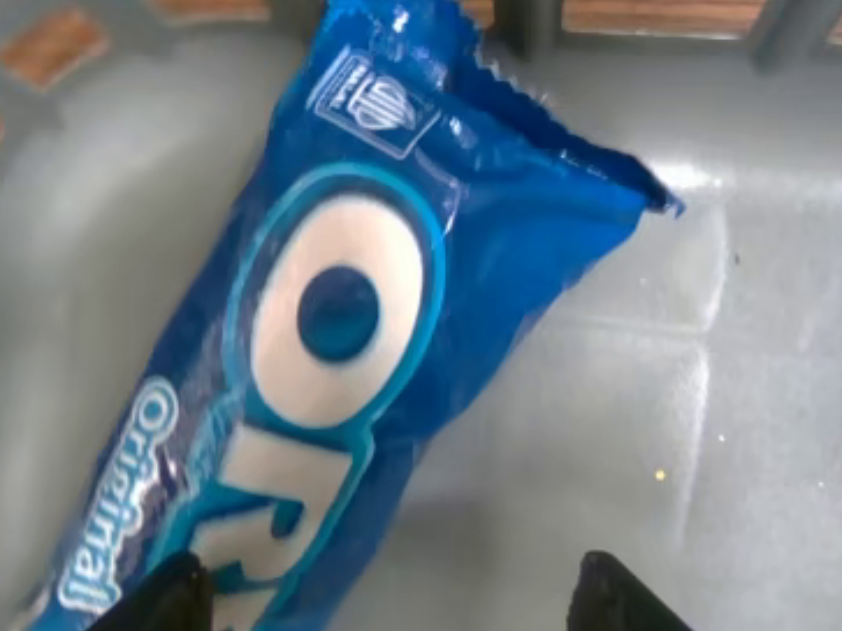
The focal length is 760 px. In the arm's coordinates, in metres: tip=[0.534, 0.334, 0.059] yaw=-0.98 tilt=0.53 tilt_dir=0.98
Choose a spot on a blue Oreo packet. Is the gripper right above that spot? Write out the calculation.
Blue Oreo packet: pixel (430, 209)
Spot straight below the gripper: (413, 536)
Error right in the picture ≈ 0.007 m
Error up in the picture ≈ 0.047 m
Picture right, in the arm's axes = (cos(yaw), sin(yaw)) = (cos(-0.98), sin(-0.98)) = (0.557, -0.830)
Picture up, in the arm's axes = (-sin(yaw), cos(yaw)) = (0.830, 0.557)
Move = error right × picture right + error up × picture up = 0.007 × (0.557, -0.830) + 0.047 × (0.830, 0.557) = (0.043, 0.020) m
Target = tip + move = (0.534, 0.334) + (0.043, 0.020) = (0.577, 0.354) m
Distance to move = √(0.043² + 0.020²) = 0.047 m
Lined up (within 0.02 m)? 0.047 ≥ 0.02, so no
